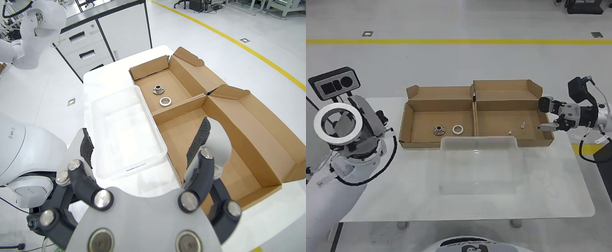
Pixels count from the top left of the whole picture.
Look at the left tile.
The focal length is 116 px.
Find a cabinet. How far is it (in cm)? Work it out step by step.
Location: (91, 52)
Opposite edges: (61, 56), (147, 15)
Apparent size = √((147 − 61)² + (56 − 15)²) = 95 px
True size ≈ 74.4 cm
Depth = focal length × true size ÷ apparent size = 116 × 74.4 ÷ 95 = 90.8 cm
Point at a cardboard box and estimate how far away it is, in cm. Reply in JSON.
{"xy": [177, 114], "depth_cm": 43.2}
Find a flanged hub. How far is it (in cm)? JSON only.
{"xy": [158, 91], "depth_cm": 53.0}
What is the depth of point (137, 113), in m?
0.499
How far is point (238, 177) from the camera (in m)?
0.306
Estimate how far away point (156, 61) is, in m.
0.585
